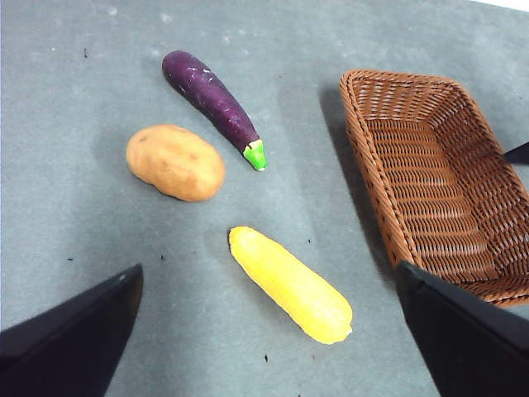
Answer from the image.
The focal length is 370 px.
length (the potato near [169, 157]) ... 4 inches
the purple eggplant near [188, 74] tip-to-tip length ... 6 inches
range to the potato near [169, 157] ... 13 inches
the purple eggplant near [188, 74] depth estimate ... 16 inches
